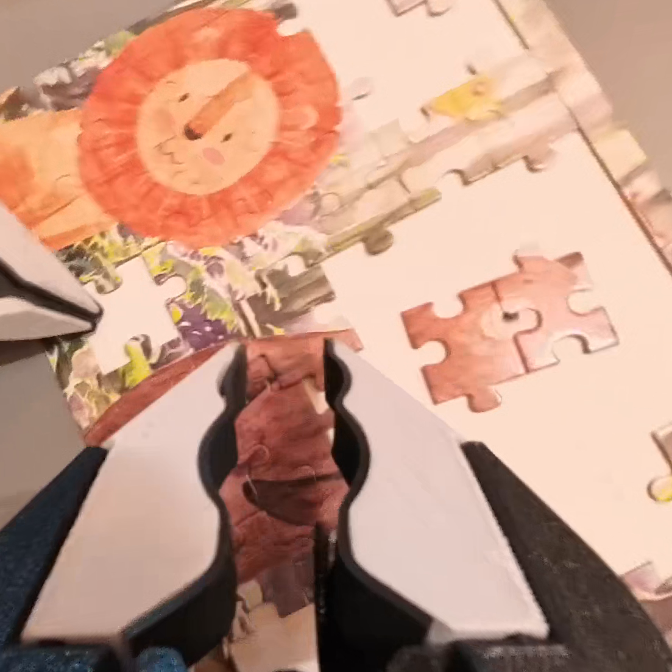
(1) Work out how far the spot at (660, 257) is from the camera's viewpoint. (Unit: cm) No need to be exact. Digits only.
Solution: 18
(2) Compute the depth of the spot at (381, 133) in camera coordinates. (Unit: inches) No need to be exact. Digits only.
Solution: 7
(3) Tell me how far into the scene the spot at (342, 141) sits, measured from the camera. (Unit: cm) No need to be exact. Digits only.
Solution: 19
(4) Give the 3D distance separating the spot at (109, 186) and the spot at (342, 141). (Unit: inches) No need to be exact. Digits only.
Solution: 3
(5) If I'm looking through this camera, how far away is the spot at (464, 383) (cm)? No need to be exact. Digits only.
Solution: 17
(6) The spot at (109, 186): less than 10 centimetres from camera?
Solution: no
